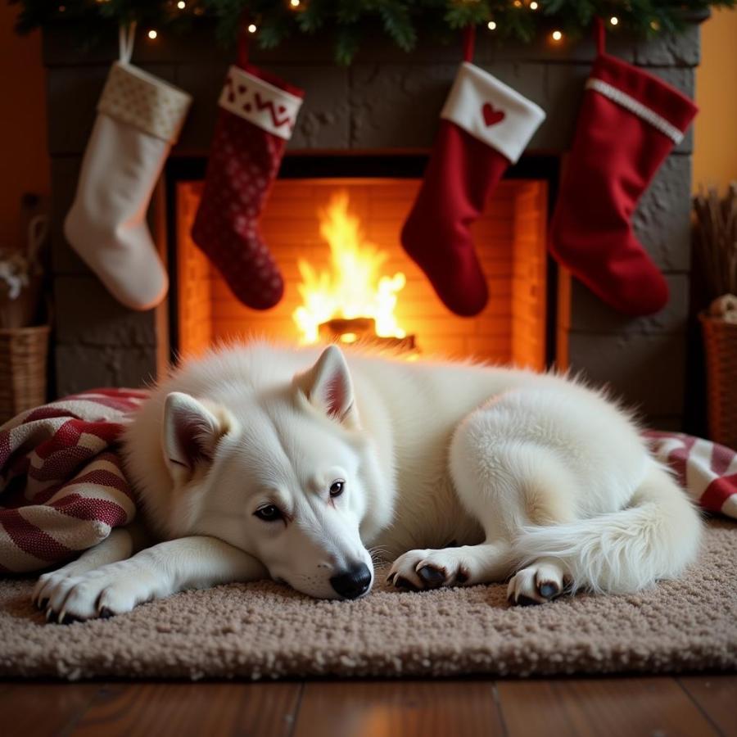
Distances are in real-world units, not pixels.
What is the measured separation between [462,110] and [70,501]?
6.44ft

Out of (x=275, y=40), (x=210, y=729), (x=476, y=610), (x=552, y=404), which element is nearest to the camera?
(x=210, y=729)

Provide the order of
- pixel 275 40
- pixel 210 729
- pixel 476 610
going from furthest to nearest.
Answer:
pixel 275 40 > pixel 476 610 > pixel 210 729

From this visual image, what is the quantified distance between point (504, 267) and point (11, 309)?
6.46ft

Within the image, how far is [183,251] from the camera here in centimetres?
329

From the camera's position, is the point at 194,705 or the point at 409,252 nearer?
the point at 194,705

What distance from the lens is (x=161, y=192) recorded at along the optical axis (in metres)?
3.16

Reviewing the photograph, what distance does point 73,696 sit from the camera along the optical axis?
4.06ft

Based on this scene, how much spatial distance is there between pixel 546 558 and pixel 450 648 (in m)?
0.33

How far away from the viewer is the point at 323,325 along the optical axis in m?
3.34

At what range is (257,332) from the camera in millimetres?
3543

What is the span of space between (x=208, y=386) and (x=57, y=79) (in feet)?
6.00

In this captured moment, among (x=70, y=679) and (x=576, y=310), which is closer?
(x=70, y=679)

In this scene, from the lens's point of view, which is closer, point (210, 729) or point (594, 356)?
point (210, 729)

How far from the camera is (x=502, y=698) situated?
4.01ft

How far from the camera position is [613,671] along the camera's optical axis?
1.29 m

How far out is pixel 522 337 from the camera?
3.57 metres

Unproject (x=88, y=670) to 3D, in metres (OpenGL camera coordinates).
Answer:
(-0.42, -0.45, -1.28)

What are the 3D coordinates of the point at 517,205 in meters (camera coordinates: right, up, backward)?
(0.63, 0.68, -3.61)

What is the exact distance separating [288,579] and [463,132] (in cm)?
195

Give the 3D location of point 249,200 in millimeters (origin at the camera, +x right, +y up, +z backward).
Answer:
(-417, 589, -3010)

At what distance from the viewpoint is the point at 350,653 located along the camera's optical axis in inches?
50.5

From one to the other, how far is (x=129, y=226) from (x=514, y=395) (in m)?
1.73
